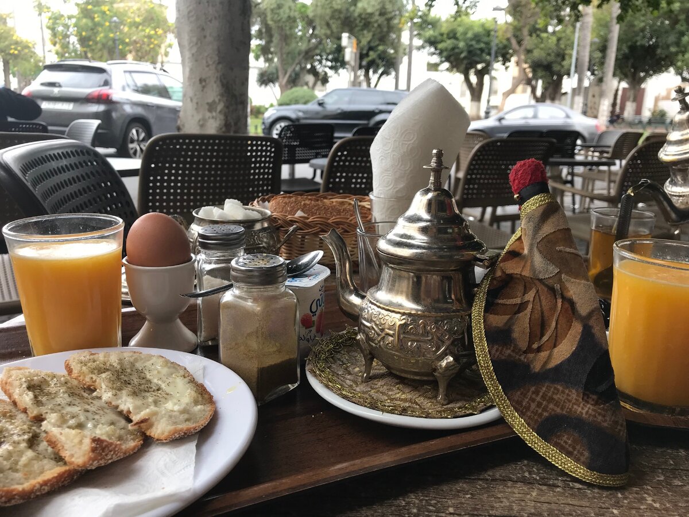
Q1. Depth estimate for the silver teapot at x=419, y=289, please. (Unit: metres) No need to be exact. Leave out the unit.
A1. 0.43

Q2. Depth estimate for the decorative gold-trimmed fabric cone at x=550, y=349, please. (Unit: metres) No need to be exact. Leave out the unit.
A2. 0.41

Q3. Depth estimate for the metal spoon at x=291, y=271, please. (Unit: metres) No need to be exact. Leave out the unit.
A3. 0.53

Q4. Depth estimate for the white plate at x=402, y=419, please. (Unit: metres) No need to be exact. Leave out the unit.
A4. 0.41

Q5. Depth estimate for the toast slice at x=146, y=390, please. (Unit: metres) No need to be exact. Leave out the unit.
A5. 0.42

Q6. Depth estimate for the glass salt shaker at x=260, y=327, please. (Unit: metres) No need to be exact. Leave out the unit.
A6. 0.45

